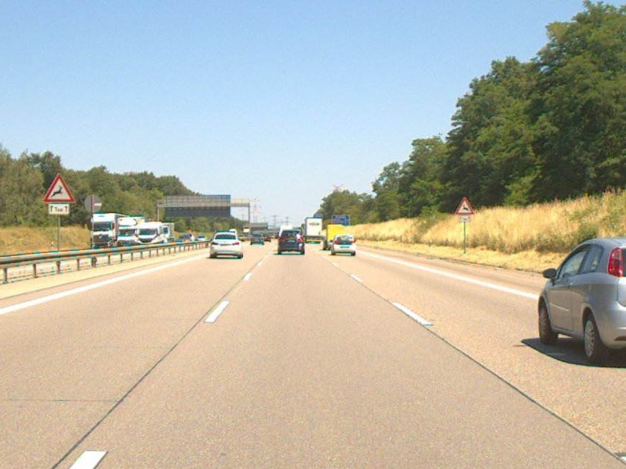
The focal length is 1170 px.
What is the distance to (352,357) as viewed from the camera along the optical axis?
1421 cm

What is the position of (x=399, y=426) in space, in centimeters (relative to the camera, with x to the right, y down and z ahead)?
(68, 144, 923)

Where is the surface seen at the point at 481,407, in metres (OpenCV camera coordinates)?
(1.48, 1.45, 10.34)

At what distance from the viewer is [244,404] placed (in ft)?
34.7

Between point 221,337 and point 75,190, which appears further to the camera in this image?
point 75,190

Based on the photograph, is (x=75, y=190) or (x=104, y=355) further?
(x=75, y=190)

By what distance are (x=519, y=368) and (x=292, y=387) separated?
311 centimetres

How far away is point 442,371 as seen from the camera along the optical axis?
13.0m

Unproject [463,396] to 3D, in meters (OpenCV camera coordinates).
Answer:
(1.39, 1.43, 10.84)

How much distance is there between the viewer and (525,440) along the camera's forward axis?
28.1 ft

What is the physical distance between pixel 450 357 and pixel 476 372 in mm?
1553

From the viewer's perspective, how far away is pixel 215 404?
10.3 metres

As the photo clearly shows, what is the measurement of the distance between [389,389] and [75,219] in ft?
108

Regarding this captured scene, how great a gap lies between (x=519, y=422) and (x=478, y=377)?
10.4 ft

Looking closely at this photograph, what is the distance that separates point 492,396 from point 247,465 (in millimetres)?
3962

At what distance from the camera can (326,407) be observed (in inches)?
401

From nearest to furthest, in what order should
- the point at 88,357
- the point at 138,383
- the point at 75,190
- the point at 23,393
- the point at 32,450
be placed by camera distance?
the point at 32,450 < the point at 23,393 < the point at 138,383 < the point at 88,357 < the point at 75,190

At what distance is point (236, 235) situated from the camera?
220 feet

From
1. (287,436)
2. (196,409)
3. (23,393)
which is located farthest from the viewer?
(23,393)

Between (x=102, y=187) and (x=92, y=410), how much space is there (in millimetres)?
33680

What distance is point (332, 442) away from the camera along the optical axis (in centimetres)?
854

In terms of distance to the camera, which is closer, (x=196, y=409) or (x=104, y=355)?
(x=196, y=409)

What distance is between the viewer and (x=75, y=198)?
42.8 meters
